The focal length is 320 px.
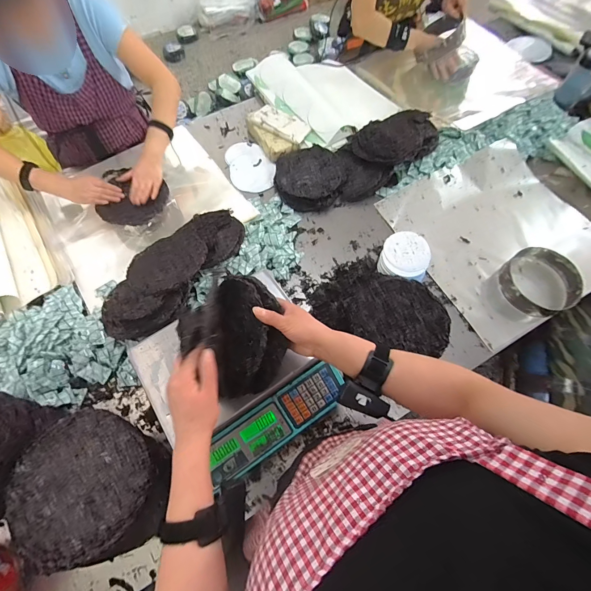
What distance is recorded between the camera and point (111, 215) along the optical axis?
0.873 metres

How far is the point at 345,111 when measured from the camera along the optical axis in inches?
41.64

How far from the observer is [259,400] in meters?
0.601

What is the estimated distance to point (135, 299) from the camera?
0.750 metres

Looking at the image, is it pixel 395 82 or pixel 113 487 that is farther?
pixel 395 82

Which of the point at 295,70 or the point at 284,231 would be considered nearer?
the point at 284,231

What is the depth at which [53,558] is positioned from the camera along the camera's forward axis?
450mm

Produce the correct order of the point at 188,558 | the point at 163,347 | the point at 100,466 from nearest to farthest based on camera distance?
the point at 188,558 → the point at 100,466 → the point at 163,347

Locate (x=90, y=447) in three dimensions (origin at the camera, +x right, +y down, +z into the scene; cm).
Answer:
(-34.1, 25.3, 53.1)

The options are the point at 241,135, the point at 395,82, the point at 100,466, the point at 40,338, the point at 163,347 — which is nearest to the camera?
the point at 100,466

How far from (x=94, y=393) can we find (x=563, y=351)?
49.56 inches

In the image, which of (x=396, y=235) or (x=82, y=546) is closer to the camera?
(x=82, y=546)

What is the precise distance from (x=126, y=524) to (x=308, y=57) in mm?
2751

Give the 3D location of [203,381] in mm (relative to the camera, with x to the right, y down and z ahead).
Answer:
(-121, 113, 419)

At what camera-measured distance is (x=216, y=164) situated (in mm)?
1046

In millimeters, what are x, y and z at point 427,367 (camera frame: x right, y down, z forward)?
(178, 98, 430)

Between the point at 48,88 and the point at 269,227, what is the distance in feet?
2.261

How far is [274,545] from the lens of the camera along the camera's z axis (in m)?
0.256

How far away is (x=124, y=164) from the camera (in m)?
1.028

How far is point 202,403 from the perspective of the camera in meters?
0.408

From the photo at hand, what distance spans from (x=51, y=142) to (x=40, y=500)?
1.048 m

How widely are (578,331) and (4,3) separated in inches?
62.98

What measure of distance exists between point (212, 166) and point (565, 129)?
1.220 metres
